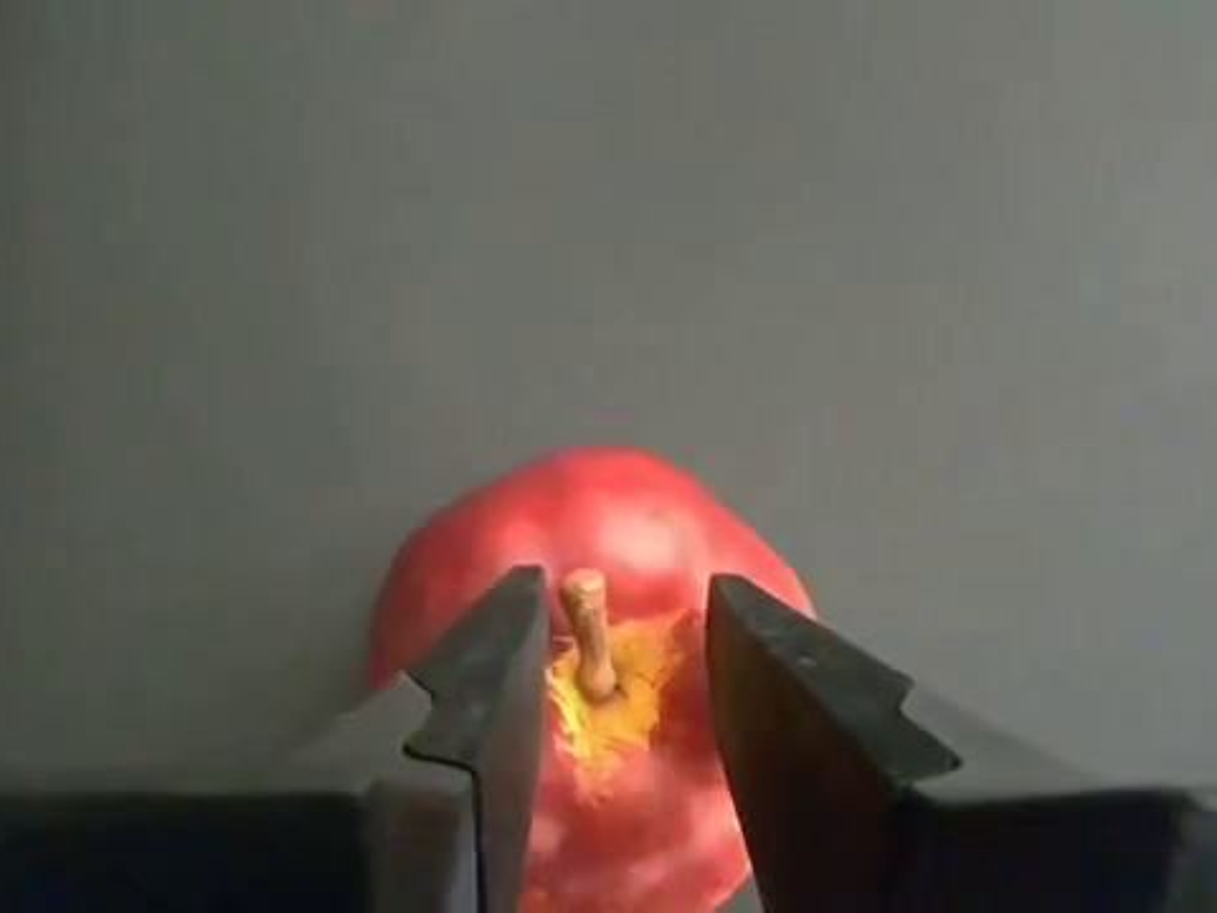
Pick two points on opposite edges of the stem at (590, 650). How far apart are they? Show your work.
Real span: about 1.6 cm
Edges: (580, 569), (597, 700)
Span in pixels = sqrt((597 - 580)^2 + (700 - 569)^2) = 132 px
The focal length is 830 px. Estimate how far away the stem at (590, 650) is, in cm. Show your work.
Distance = focal length * real span / span in pixels = 830 * 1.6 / 132 = 10.1 cm
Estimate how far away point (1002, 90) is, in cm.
25.6
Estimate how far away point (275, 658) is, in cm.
18.1
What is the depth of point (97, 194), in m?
0.206
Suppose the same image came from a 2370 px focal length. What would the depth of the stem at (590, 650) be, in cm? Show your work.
Distance = focal length * real span / span in pixels = 2370 * 1.6 / 132 = 28.7 cm
